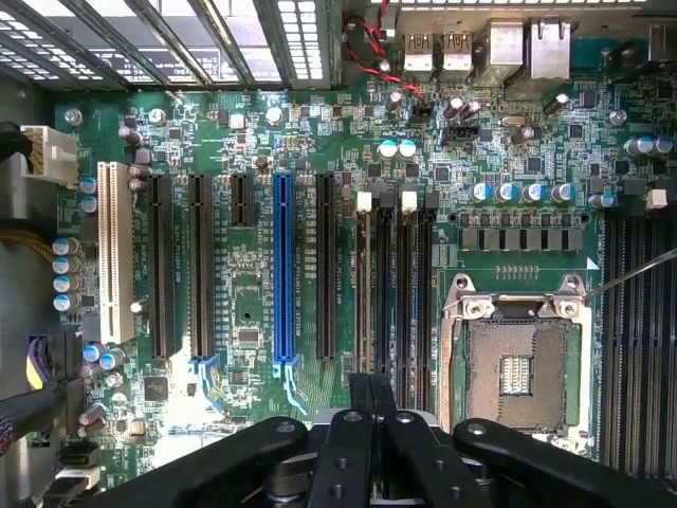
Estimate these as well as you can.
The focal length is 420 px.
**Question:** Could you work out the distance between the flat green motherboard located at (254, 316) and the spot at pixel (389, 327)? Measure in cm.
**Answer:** 7 cm

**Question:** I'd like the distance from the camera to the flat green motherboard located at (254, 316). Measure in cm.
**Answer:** 21 cm

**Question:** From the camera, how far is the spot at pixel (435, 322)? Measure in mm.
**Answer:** 209 mm

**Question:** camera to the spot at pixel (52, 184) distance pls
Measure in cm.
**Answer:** 20 cm

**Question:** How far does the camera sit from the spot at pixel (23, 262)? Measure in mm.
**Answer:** 194 mm

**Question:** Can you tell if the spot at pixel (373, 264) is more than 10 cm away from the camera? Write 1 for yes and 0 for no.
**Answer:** 1

